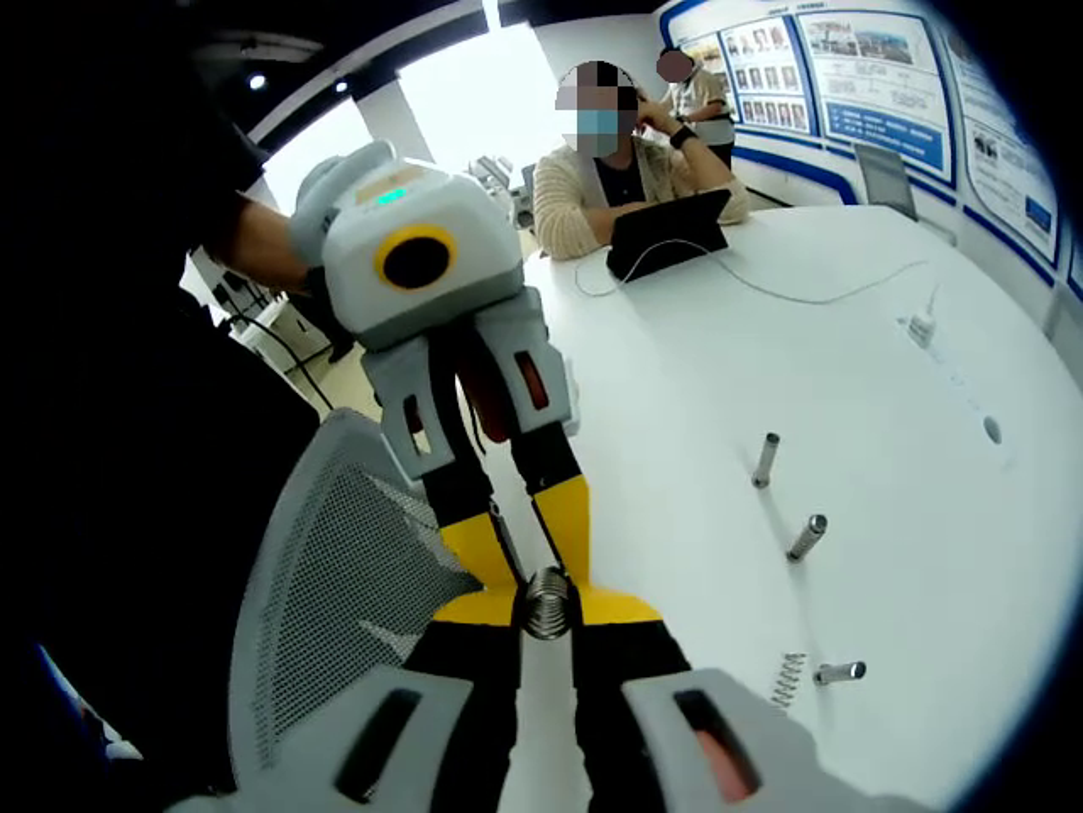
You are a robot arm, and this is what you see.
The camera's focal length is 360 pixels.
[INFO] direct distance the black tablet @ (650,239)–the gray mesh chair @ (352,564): 57.2 centimeters
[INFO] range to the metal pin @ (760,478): 24.9 centimeters
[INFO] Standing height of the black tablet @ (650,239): 10.0 centimeters
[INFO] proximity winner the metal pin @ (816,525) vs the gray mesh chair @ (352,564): The metal pin
